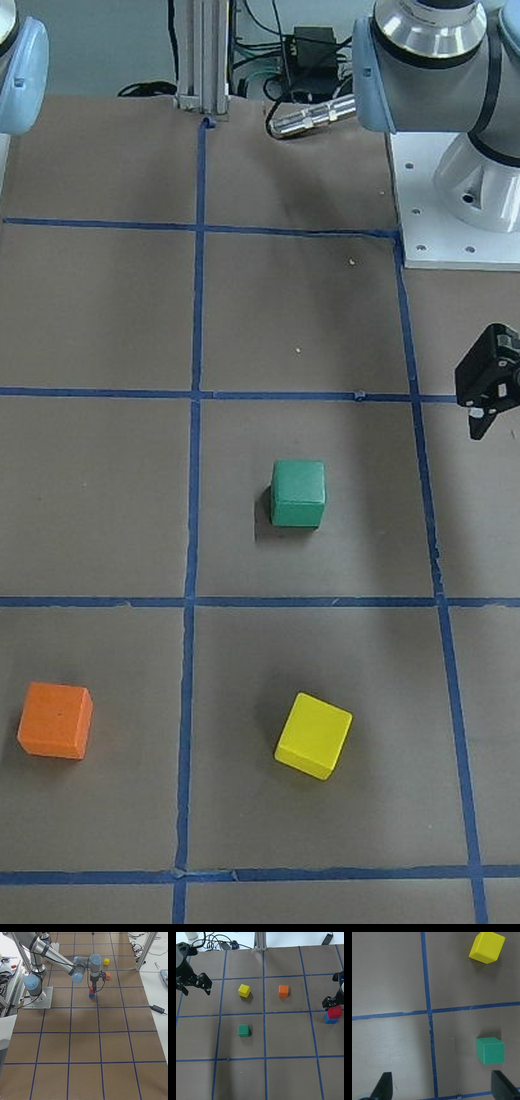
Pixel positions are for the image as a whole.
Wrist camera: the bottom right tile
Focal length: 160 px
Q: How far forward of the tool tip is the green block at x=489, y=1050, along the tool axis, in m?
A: 0.204 m
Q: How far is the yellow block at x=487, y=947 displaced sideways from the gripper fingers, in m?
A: Right 0.108 m
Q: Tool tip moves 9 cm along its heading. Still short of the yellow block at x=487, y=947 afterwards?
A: Yes
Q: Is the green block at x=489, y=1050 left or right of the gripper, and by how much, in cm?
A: Right 12.6 cm
